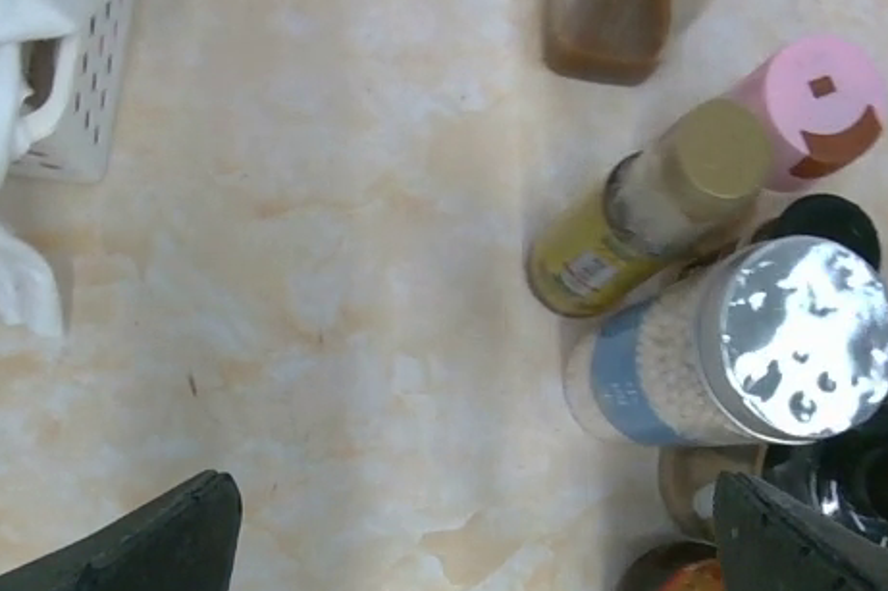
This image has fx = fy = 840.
hmm, the silver-lidded jar near [794, 334]... left of my hand or right? -> Right
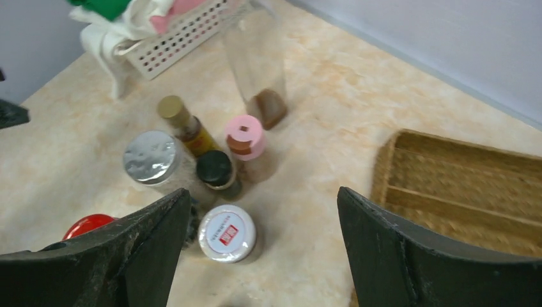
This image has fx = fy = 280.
hmm, the white-lidded jar near [227, 233]... left of my hand or right? -> Left
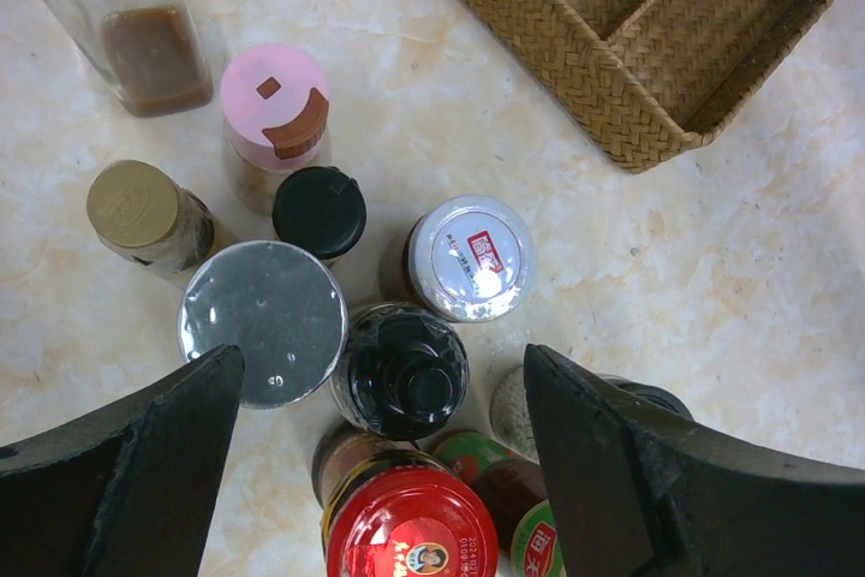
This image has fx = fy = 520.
hmm, the black cap... left of my hand or right? -> Left
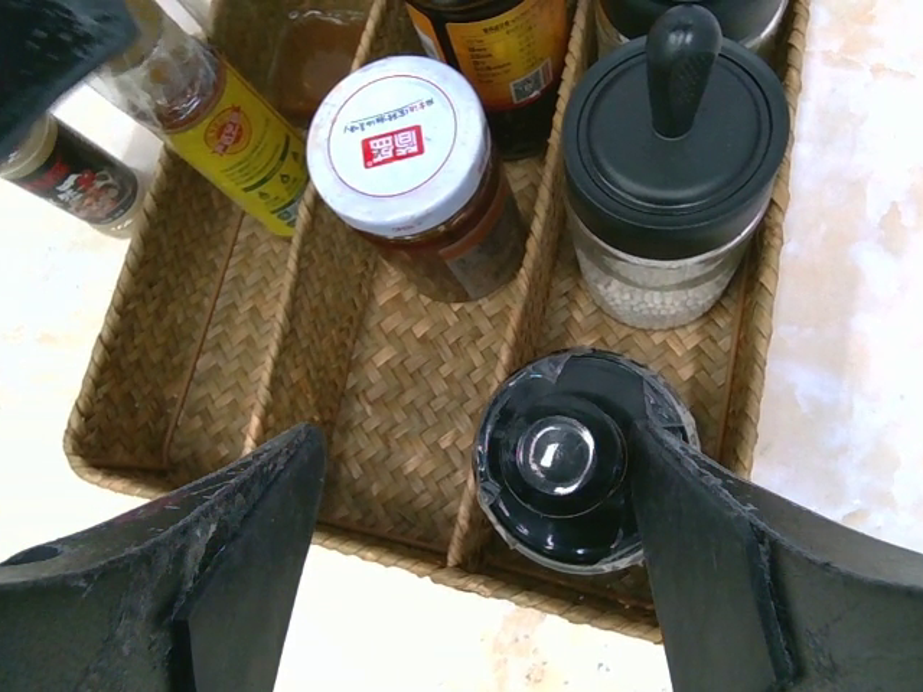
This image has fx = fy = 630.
hmm, the black-capped bottle near [573, 462]... left of my hand or right? -> Right
